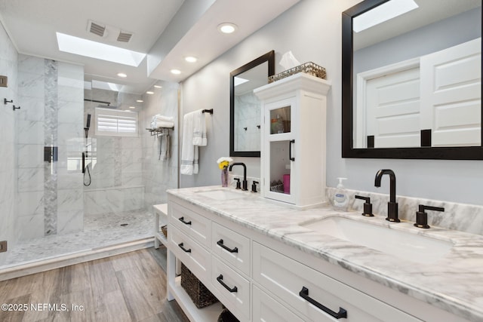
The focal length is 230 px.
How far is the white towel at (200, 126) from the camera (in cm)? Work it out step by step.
Edge pixels: (199, 110), (199, 146)
Physical span ≈ 38.6 cm
Span in the image = 146 - 110 = 36 px
Distance from the camera = focal length × physical span / span in the image = 230 × 38.6 / 36 = 246.6 cm
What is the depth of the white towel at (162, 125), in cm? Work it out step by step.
Edge pixels: (151, 125), (174, 124)
Physical span ≈ 33.0 cm
Span in the image = √((174 - 151)² + (125 - 124)²) = 23 px
Distance from the camera = focal length × physical span / span in the image = 230 × 33.0 / 23 = 330.0 cm
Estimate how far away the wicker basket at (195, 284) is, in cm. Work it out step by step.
Edge pixels: (181, 264), (218, 301)
Physical span ≈ 36.3 cm
Span in the image = √((218 - 181)² + (301 - 264)²) = 52 px
Distance from the camera = focal length × physical span / span in the image = 230 × 36.3 / 52 = 160.6 cm
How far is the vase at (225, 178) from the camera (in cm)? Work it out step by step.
Edge pixels: (224, 167), (224, 187)
Physical span ≈ 17.5 cm
Span in the image = 187 - 167 = 20 px
Distance from the camera = focal length × physical span / span in the image = 230 × 17.5 / 20 = 201.2 cm
